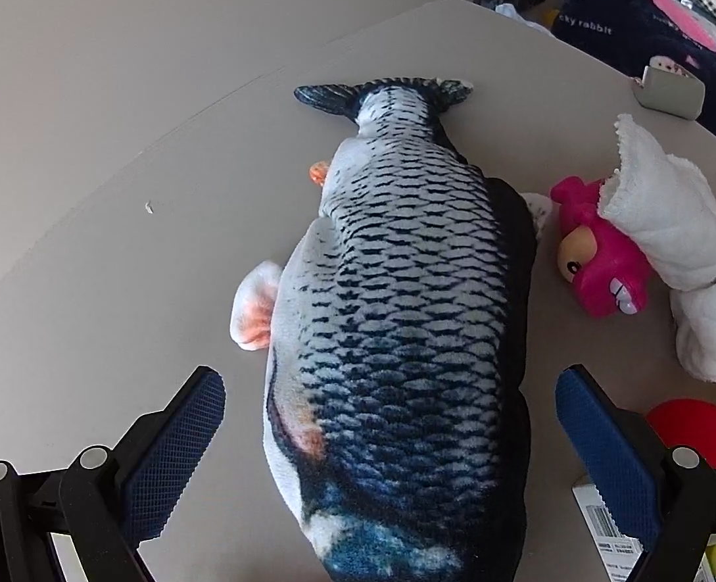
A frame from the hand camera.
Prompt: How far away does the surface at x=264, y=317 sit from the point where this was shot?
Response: roughly 14.1cm

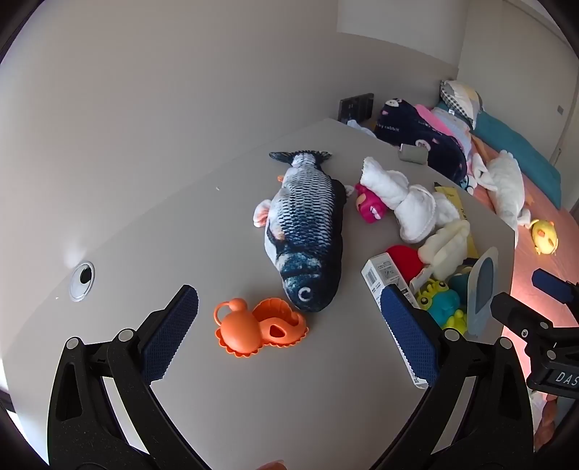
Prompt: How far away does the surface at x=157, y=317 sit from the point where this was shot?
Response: roughly 7.5cm

